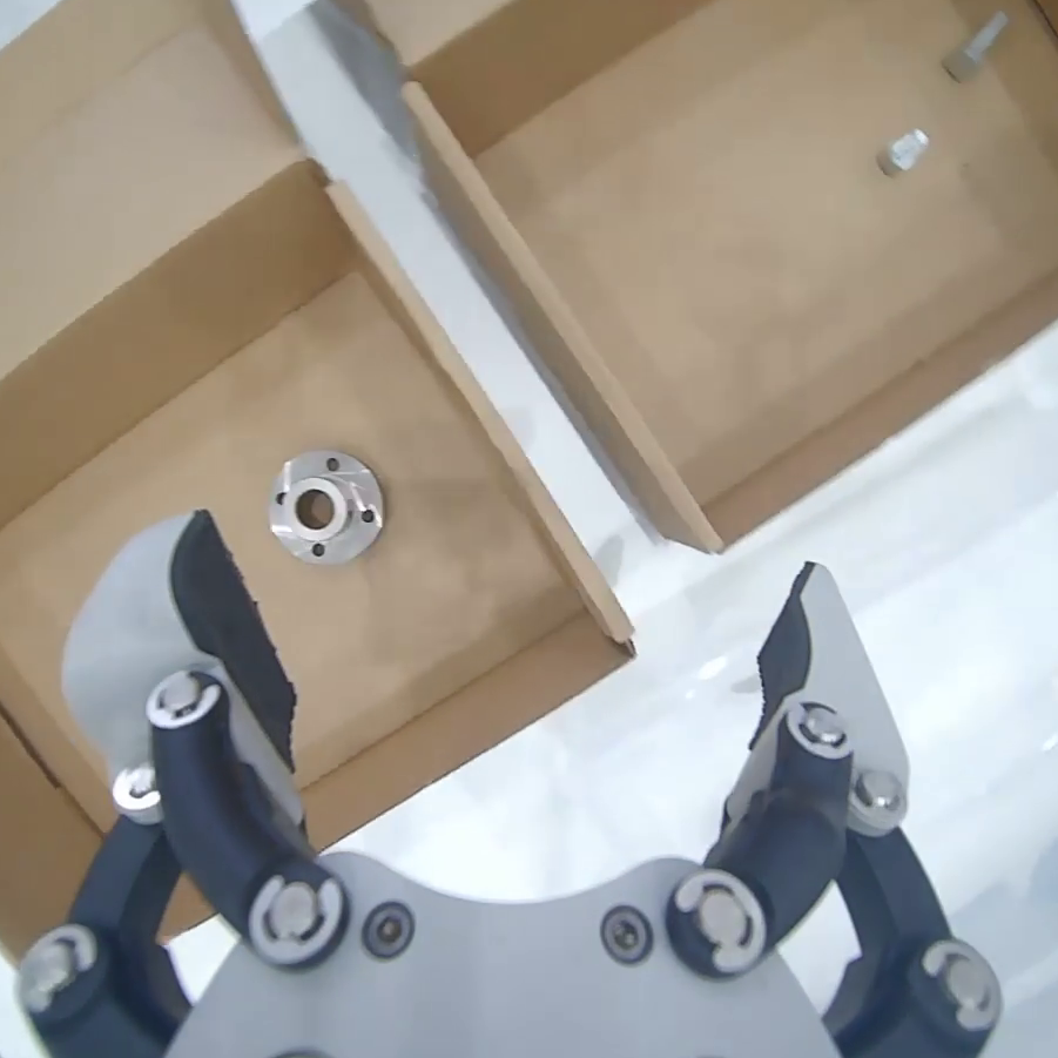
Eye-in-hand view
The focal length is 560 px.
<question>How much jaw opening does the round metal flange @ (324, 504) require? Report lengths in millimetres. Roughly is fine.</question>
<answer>55</answer>
